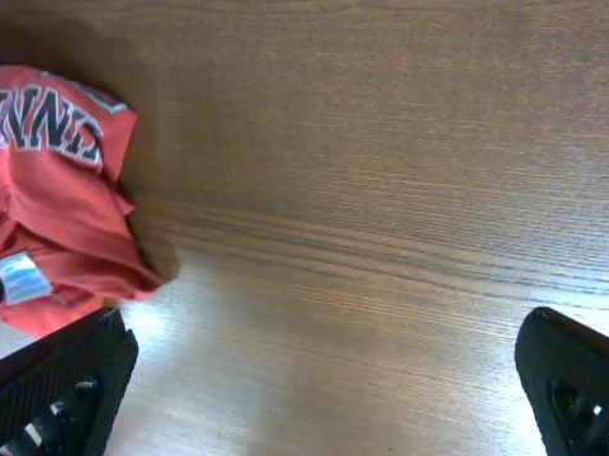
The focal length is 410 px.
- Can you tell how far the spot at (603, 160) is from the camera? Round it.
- about 22 centimeters
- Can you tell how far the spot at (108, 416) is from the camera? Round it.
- about 8 centimeters
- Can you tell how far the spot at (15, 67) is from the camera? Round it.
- about 31 centimeters
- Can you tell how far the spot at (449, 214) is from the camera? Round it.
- about 26 centimeters
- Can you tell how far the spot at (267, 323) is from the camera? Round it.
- about 33 centimeters
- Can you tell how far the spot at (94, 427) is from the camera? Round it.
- about 8 centimeters
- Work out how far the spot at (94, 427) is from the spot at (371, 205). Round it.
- about 22 centimeters
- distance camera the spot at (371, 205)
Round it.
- about 28 centimeters
